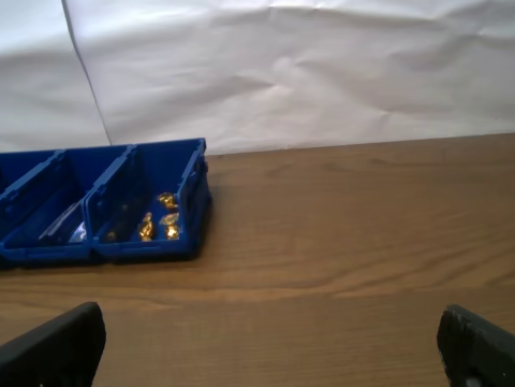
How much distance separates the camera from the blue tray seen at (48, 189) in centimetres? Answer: Roughly 43.3 centimeters.
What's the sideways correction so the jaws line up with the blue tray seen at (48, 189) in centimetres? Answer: 28.6 centimeters left.
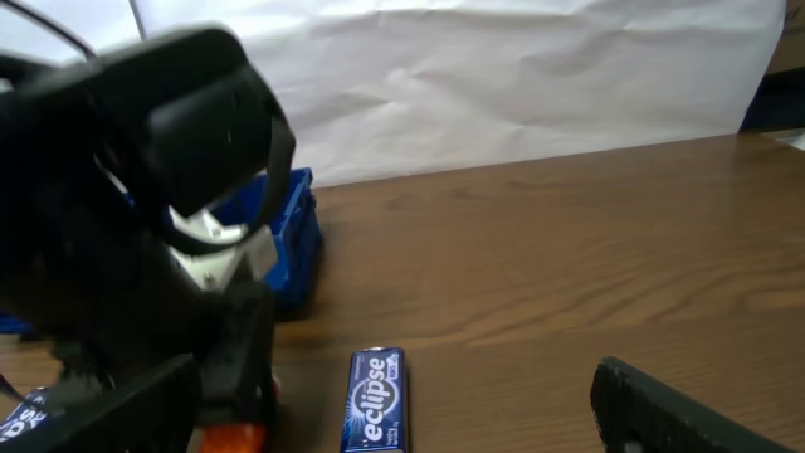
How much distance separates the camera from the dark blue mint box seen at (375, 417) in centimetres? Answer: Roughly 25.6 centimeters.
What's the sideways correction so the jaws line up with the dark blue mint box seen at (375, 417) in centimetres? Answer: 1.7 centimeters left.
